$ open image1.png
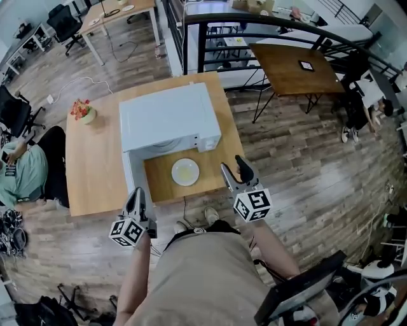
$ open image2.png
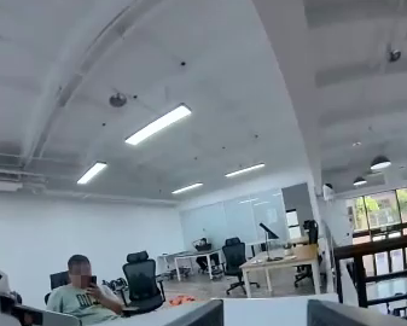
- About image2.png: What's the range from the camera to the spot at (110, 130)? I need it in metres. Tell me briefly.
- Roughly 3.96m from the viewpoint.
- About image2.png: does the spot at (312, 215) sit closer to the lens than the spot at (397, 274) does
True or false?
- false
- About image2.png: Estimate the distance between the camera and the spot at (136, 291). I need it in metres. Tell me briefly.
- Depth: 2.29m.
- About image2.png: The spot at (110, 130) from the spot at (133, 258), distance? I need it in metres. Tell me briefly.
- Approximately 2.59m.
